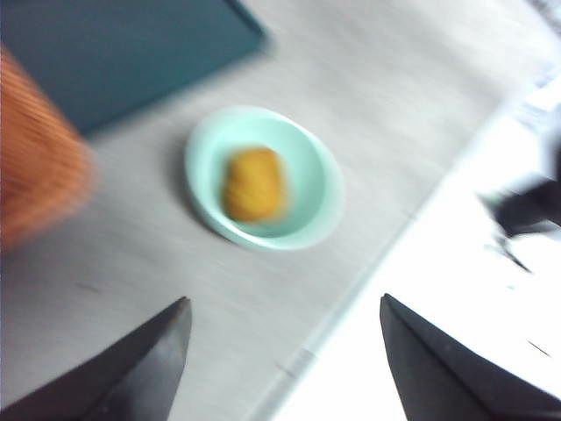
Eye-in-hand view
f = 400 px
> Determine how far the end effector tips are from the bowl at pixel (329, 188).
a: 40 cm b: 72 cm c: 13 cm d: 23 cm
d: 23 cm
> Distance from the jaw tips to the golden fruit at pixel (255, 183) along the approach axis?
a: 40 cm b: 5 cm c: 10 cm d: 20 cm
d: 20 cm
> Camera view: the golden fruit at pixel (255, 183) left or right of the gripper?
a: right b: left
b: left
